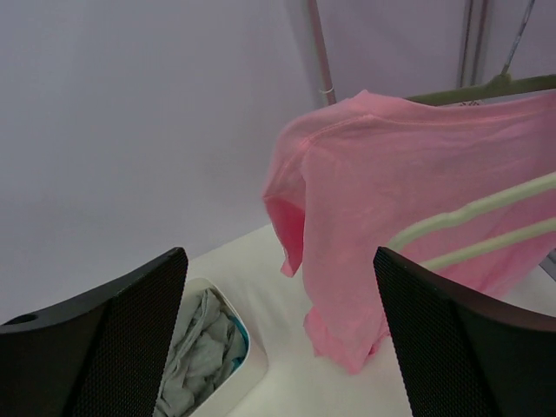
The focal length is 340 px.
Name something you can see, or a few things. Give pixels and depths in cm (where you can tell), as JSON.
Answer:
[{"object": "dark hanger", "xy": [486, 87]}, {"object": "t-shirt", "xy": [391, 200], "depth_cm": 32.3}]

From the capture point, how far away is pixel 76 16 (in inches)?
16.25

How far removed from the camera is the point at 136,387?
0.102 meters

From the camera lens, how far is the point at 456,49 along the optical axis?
2.009 feet

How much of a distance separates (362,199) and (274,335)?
0.417 m

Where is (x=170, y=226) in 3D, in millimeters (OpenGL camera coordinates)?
(-231, -29, -707)

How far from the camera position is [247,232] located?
79.7cm

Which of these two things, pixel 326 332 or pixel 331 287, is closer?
pixel 331 287

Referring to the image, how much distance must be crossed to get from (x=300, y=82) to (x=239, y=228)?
0.353 meters

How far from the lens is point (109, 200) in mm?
616

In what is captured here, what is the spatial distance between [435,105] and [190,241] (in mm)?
614

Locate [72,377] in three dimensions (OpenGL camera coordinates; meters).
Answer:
(-0.044, -0.035, -0.071)

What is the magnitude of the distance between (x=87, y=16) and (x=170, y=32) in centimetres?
9.9

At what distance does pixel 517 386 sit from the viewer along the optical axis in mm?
62

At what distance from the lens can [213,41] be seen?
0.479 metres

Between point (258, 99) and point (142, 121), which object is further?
point (258, 99)

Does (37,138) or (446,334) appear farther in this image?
(37,138)

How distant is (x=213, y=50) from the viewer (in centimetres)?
48.9
